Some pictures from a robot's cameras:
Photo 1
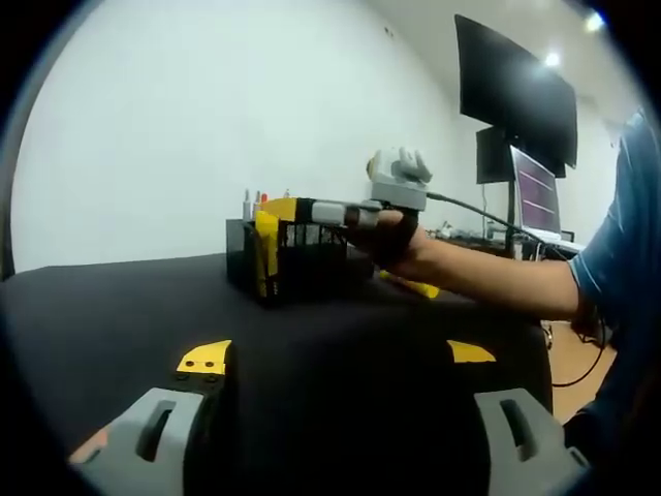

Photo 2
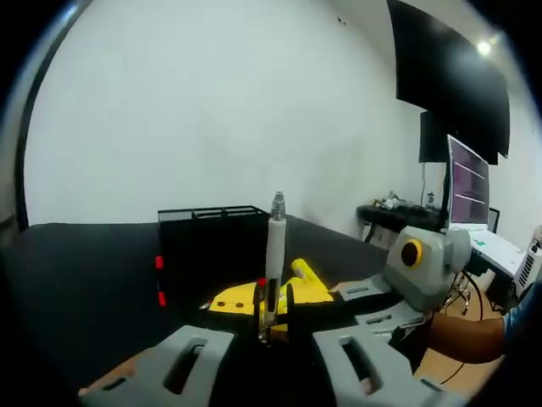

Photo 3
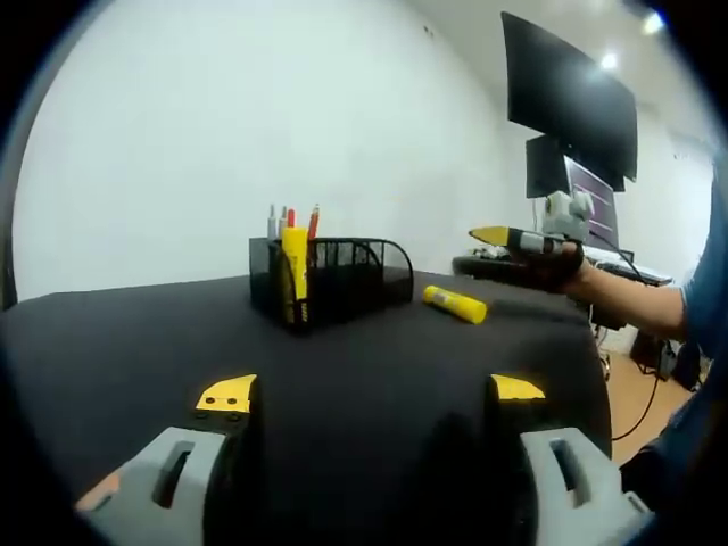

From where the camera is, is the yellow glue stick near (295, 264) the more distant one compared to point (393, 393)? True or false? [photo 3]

true

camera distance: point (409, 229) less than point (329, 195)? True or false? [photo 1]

true

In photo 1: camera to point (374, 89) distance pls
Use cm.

89.1 centimeters

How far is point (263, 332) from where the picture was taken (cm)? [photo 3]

23.8 centimeters

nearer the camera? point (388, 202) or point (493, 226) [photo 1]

point (388, 202)

